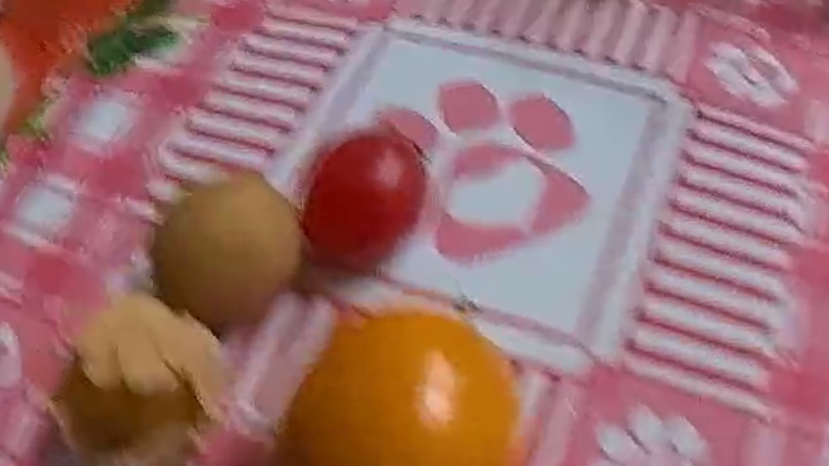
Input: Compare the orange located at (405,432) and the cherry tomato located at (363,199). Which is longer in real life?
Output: orange
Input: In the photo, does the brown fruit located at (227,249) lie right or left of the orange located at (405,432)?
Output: left
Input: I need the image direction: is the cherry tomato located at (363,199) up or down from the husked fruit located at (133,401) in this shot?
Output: up
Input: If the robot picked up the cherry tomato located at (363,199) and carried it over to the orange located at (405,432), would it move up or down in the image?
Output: down
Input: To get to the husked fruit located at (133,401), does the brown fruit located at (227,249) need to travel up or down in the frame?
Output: down
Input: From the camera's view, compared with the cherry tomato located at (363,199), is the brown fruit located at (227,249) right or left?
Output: left
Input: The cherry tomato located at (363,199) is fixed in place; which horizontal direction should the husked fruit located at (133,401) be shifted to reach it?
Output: right
